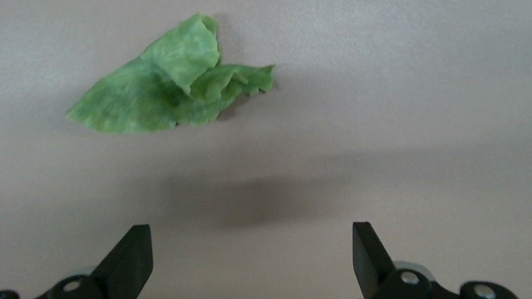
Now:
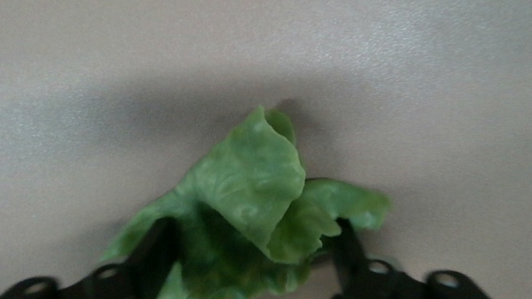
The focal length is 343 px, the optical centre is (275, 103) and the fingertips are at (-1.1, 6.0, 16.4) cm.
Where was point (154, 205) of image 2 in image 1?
[125, 65]
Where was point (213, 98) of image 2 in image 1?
[170, 5]
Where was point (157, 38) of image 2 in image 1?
out of view
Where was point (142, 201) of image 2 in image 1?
[118, 64]
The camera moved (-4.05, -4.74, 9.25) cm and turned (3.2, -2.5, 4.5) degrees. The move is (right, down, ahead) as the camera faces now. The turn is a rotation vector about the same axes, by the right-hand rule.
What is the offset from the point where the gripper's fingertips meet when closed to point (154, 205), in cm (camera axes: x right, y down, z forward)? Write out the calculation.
Match in image 1: (125, 65)
Lens distortion: small
Corrected for the turn = (125, 65) rotated by (-3.2, 2.5, -4.5) degrees = (141, 96)
Shift in y = 96 - 205 = -109 px
Pixels from centre = 96 - 103 = -7 px
Depth = (focal length · move down - pixels from centre · move ahead) / shift = (343 · (-4.74) - (-7) · 9.25) / (-109) = (-1625.82 - (-64.75)) / (-109) = -1561.07 / (-109) = 14.3 cm
Right of the camera = (x - centre x) · depth / focal length = (154 - 275) · 14.3 / 343 = -5.0 cm
Down from the camera = (y - centre y) · depth / focal length = (205 - 103) · 14.3 / 343 = 4.3 cm
From the fingertips = (right, down, depth) - fingertips = (-5.0, 4.3, 14.3) - (-1.1, 6.0, 16.4) = (-3.9, -1.7, -2.1) cm
Between the fingers? no
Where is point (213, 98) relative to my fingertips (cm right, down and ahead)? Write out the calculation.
Match in image 1: (170, 5)
Lens distortion: small
Corrected for the turn = (170, 5) rotated by (-3.2, 2.5, -4.5) degrees = (181, 34)
Shift in y = 34 - 98 = -64 px
Pixels from centre = 34 - 103 = -69 px
Depth = (focal length · move down - pixels from centre · move ahead) / shift = (343 · (-4.74) - (-69) · 9.25) / (-64) = (-1625.82 - (-638.25)) / (-64) = -987.57 / (-64) = 15.4 cm
Right of the camera = (x - centre x) · depth / focal length = (213 - 275) · 15.4 / 343 = -2.8 cm
Down from the camera = (y - centre y) · depth / focal length = (98 - 103) · 15.4 / 343 = -0.2 cm
From the fingertips = (right, down, depth) - fingertips = (-2.8, -0.2, 15.4) - (-1.1, 6.0, 16.4) = (-1.7, -6.2, -1.0) cm
Between the fingers? no
